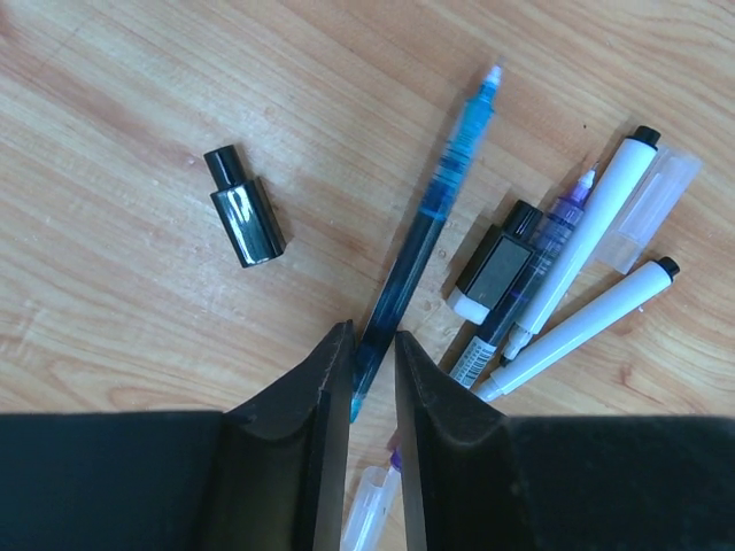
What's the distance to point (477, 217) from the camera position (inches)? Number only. 5.6
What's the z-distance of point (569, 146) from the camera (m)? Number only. 0.138
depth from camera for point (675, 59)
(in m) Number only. 0.133
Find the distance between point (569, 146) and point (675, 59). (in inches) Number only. 1.5
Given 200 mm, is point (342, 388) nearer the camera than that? yes
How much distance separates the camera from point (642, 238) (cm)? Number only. 14.0
